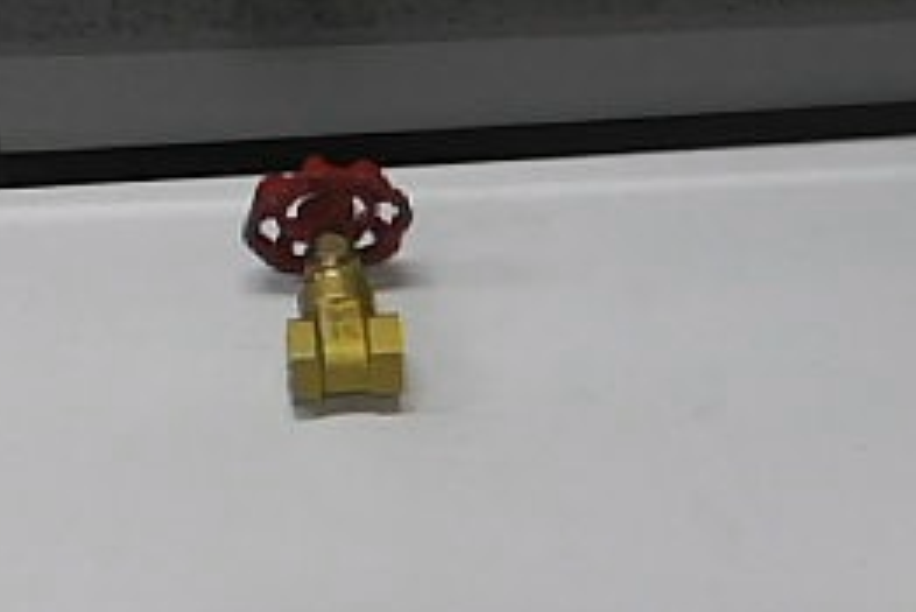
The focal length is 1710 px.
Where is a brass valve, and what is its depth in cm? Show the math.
Pixel: (326, 222)
Opposite edges: (328, 166), (328, 400)
Apparent span = 400 - 166 = 234 px
Real span ≈ 7.4 cm
Depth = focal length · real span / apparent span = 1710 · 7.4 / 234 = 54.1 cm
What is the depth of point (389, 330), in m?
0.50
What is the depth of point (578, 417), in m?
0.51
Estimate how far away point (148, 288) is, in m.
0.55
